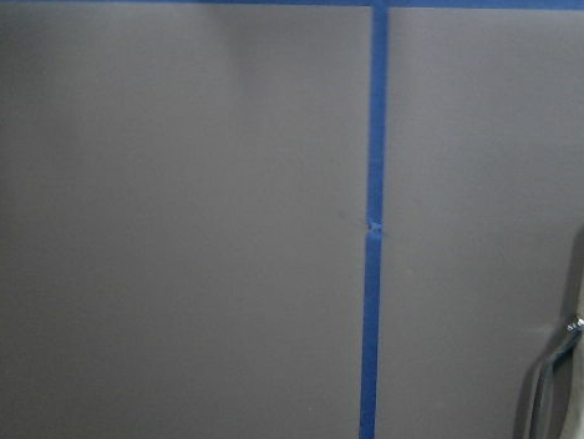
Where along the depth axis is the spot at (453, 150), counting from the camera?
It's 34.1 centimeters away.

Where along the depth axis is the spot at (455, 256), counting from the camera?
It's 34.9 centimeters away.

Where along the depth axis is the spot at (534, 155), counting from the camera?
It's 34.0 centimeters away.

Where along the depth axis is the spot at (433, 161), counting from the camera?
It's 34.3 centimeters away.

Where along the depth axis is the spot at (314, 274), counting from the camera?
It's 35.3 centimeters away.

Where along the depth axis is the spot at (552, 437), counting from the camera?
It's 36.1 centimeters away.

